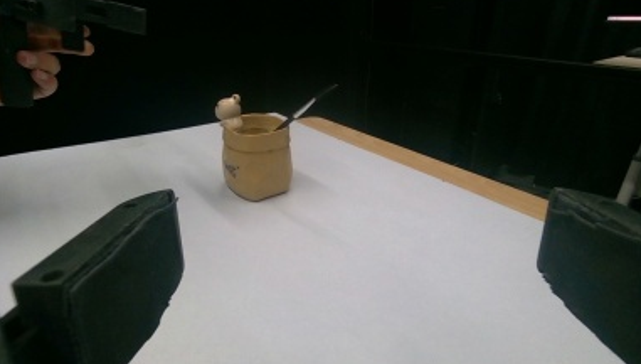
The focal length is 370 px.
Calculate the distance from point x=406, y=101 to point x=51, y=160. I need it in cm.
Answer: 148.3 centimetres
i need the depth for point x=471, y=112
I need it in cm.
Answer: 155.1 centimetres
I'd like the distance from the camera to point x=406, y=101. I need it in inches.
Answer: 67.3 inches
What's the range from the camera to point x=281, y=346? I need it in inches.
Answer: 9.1 inches
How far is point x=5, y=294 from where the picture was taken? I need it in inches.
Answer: 10.5 inches
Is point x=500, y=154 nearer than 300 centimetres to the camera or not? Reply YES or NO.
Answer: YES
